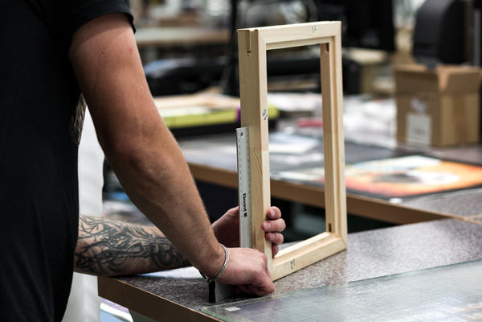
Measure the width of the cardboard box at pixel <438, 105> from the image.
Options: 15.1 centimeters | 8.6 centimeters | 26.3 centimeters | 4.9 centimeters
26.3 centimeters
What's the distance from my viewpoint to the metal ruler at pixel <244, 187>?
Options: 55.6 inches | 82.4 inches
82.4 inches
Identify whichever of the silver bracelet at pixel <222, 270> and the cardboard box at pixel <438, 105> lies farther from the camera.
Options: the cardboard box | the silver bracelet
the cardboard box
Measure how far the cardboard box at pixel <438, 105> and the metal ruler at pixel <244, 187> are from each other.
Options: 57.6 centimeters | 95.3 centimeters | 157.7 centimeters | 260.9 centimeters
157.7 centimeters
